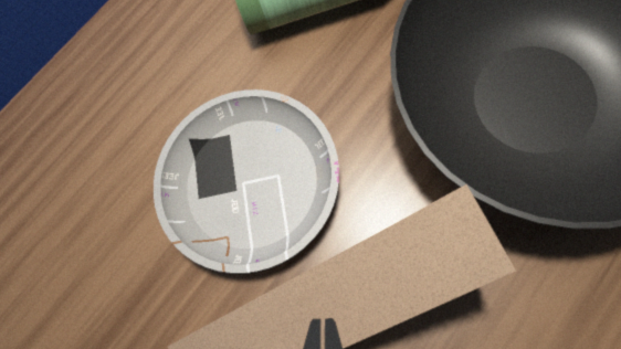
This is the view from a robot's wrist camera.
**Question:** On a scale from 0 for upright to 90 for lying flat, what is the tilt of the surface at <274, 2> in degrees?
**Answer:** 26

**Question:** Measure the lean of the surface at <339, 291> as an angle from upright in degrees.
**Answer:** 67

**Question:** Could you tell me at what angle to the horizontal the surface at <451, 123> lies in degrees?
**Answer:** 31

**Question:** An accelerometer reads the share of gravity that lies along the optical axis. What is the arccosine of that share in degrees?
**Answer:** 19

